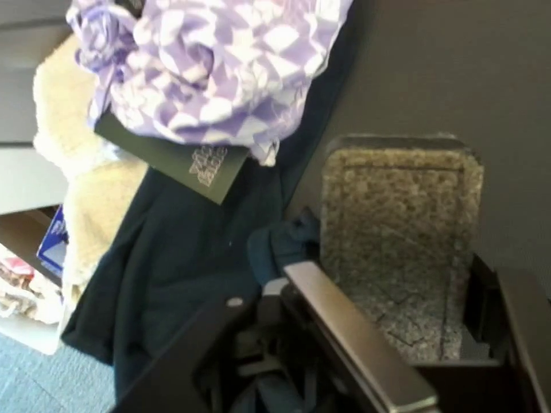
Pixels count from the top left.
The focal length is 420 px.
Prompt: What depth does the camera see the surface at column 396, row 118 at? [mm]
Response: Roughly 292 mm.

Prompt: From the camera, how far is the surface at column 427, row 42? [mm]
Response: Roughly 279 mm.

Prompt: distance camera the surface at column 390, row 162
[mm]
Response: Roughly 126 mm.

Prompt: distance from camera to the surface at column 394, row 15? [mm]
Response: Roughly 283 mm.

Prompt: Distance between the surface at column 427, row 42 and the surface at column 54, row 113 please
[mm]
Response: Roughly 287 mm.

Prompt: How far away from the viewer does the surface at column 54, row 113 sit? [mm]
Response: Roughly 347 mm.

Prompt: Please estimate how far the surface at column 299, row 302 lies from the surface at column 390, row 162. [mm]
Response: Roughly 50 mm.

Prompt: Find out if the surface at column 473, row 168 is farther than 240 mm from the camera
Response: No.

